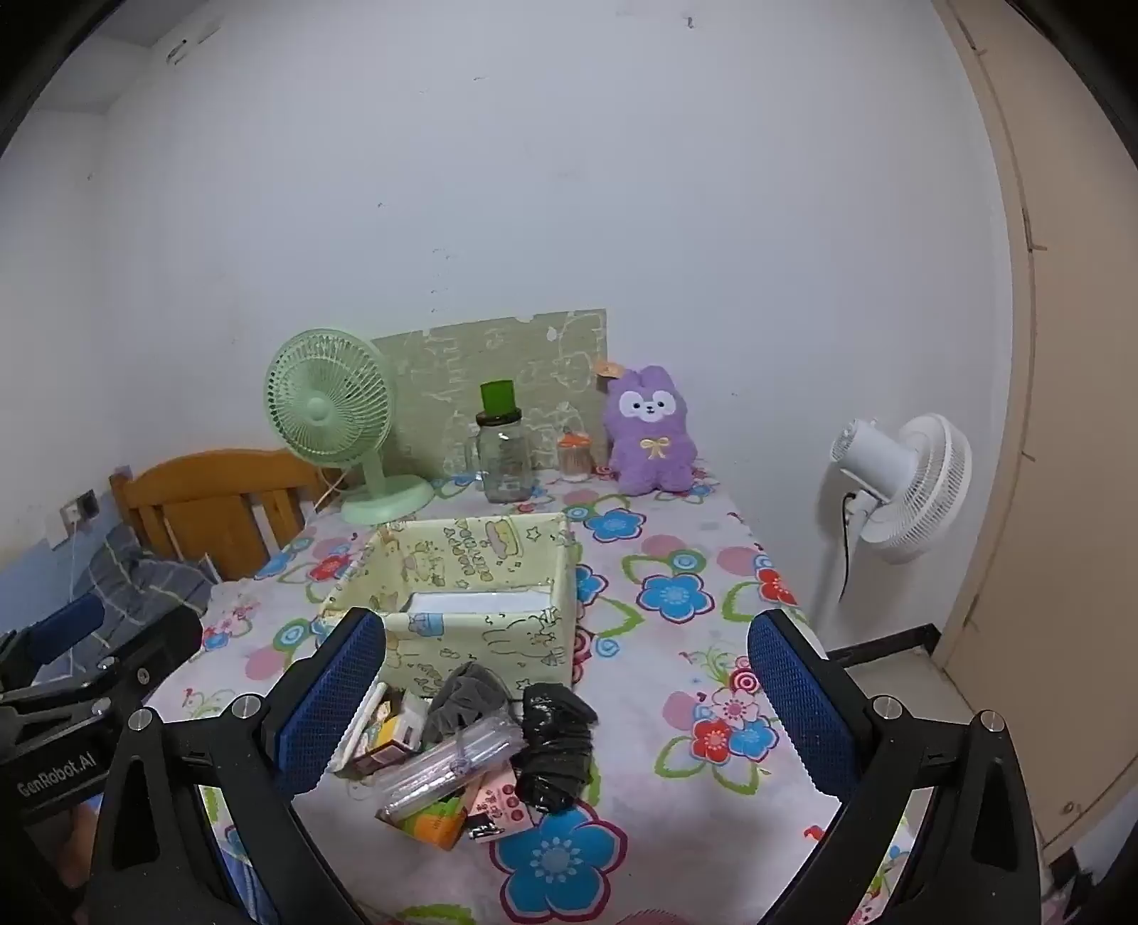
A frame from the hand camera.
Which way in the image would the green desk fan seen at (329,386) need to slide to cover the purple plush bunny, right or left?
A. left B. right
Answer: B.
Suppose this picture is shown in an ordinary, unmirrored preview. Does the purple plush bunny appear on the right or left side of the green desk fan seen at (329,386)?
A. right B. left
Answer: A.
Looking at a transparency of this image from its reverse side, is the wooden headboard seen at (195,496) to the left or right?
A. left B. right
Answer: B.
